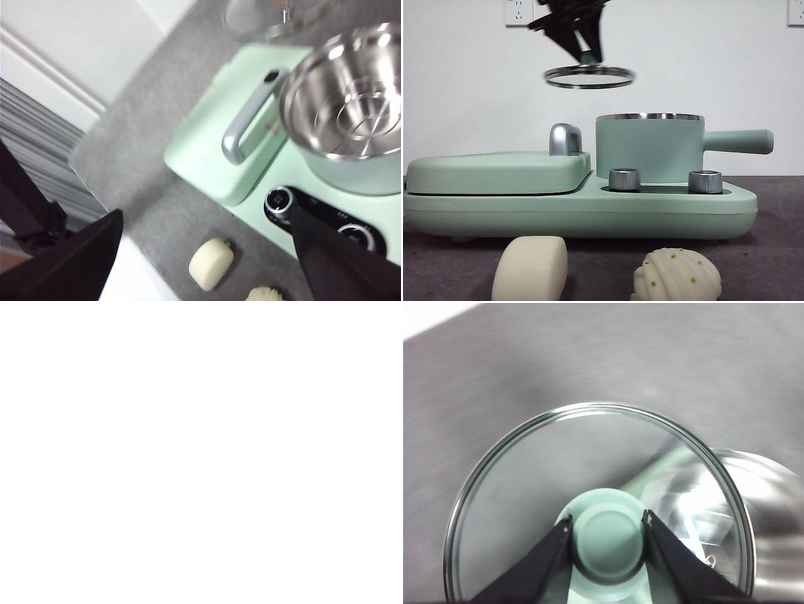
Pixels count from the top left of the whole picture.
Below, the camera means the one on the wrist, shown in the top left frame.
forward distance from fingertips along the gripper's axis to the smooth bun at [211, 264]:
19 cm
